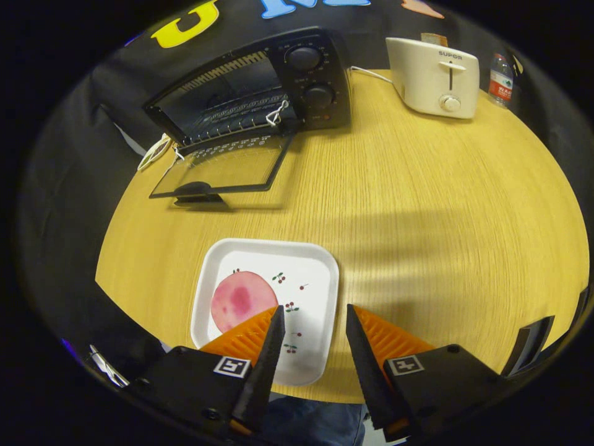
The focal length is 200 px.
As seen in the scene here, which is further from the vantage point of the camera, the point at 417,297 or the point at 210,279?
the point at 210,279

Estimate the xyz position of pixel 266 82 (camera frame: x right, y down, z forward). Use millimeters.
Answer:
(-77, -353, 339)

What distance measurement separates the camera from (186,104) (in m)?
0.30

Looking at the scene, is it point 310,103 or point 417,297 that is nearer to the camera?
point 417,297

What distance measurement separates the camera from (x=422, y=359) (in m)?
0.06

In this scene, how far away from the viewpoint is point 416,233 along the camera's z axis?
0.17m

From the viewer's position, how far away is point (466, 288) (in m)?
0.13

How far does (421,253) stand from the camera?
0.16m

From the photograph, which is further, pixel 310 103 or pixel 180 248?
pixel 180 248

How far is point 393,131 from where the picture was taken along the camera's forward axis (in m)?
0.23

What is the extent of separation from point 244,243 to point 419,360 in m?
0.20

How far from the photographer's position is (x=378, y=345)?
81mm

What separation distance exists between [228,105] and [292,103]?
0.23 metres

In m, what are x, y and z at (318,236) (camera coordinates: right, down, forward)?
(0.021, 0.015, 0.199)

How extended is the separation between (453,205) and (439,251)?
0.196 ft

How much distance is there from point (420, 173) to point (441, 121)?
0.15 metres

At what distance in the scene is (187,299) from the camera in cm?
22.4

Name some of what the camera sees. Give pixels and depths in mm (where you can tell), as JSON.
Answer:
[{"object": "square white plate", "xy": [312, 272], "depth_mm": 184}, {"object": "white cord", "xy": [367, 72]}, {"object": "table", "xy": [442, 204], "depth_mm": 165}, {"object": "plastic bottle", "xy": [500, 79]}, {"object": "black toaster oven", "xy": [263, 86], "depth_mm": 345}, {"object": "white pop-up toaster", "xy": [435, 75]}]
